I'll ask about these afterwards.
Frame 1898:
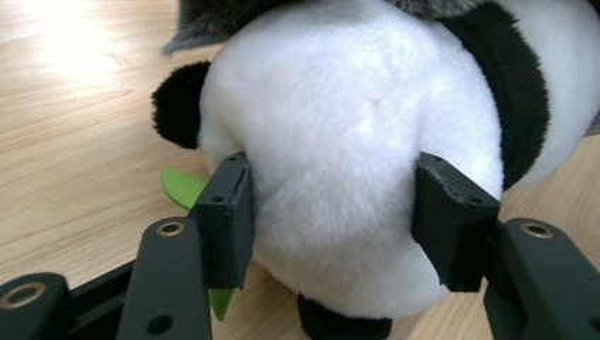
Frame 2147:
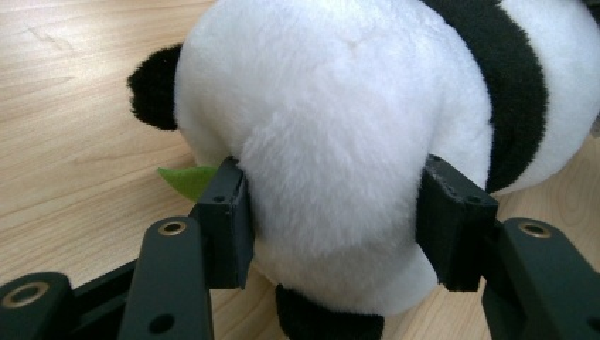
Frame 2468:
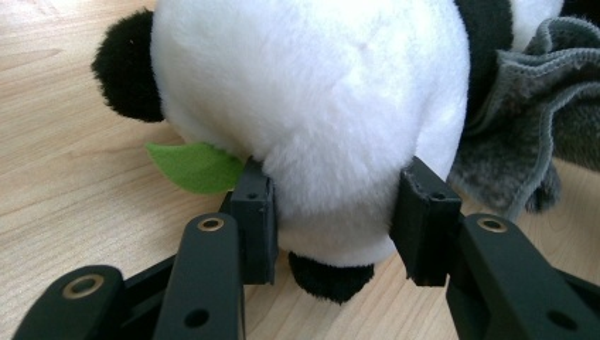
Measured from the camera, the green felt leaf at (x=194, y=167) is 10cm away.
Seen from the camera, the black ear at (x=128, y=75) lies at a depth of 10cm.
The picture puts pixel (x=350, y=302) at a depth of 15cm.
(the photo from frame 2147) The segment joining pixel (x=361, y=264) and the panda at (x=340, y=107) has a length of 4cm.
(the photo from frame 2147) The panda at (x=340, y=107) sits 8cm from the camera.
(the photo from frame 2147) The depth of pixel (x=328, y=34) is 9cm.
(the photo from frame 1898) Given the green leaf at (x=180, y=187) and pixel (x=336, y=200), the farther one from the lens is the green leaf at (x=180, y=187).
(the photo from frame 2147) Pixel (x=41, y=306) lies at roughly 5cm from the camera.
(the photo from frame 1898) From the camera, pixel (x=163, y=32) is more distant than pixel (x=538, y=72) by 12cm.
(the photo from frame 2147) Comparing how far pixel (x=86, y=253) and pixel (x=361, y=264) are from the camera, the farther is pixel (x=86, y=253).
